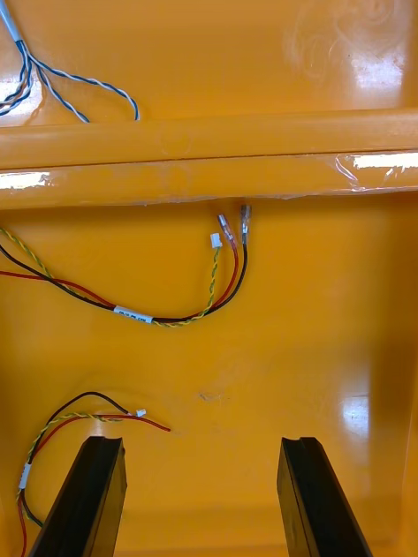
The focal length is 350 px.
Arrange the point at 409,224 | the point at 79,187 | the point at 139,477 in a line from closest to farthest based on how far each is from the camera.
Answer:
1. the point at 79,187
2. the point at 409,224
3. the point at 139,477

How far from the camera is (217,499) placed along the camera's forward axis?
0.259 meters

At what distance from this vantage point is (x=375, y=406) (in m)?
0.243

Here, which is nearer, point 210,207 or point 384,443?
point 210,207

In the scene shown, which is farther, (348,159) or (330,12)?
(330,12)

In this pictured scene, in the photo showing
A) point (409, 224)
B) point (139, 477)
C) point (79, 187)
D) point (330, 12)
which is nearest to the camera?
point (79, 187)

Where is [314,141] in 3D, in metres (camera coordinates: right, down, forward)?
(0.041, -0.053, 0.136)

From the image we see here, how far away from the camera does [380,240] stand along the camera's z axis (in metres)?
0.213

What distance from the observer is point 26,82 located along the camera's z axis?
0.601 feet

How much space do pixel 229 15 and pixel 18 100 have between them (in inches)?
4.76

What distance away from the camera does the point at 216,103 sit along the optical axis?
190 mm

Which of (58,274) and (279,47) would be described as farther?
(58,274)

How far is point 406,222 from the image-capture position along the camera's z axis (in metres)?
0.211

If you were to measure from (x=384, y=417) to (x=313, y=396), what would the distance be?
0.183 ft

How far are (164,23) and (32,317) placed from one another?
18.4 centimetres

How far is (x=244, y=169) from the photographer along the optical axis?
0.137 m

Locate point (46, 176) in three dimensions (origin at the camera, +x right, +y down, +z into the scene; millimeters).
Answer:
(-64, -40, 136)

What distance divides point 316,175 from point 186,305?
114 mm

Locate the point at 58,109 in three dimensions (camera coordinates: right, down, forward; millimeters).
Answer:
(-82, -93, 187)

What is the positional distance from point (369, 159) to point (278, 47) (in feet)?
0.302

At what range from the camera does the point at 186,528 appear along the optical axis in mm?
265

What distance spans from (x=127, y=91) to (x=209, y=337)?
0.151 meters

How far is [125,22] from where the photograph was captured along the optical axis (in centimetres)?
17.8
